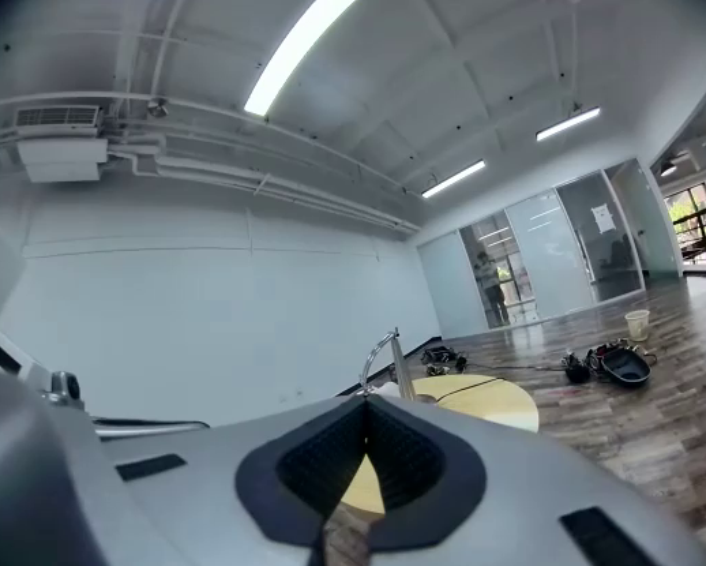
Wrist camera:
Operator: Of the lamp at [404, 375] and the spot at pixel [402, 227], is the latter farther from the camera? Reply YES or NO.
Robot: YES
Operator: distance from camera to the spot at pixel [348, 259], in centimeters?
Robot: It's roughly 363.3 cm from the lens.
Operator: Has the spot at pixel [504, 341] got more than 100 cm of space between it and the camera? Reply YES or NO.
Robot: YES
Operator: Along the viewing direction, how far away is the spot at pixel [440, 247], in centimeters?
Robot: Approximately 467.2 cm.
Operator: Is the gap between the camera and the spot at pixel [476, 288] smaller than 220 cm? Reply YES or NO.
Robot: NO
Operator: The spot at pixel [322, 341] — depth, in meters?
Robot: Approximately 2.749 m.
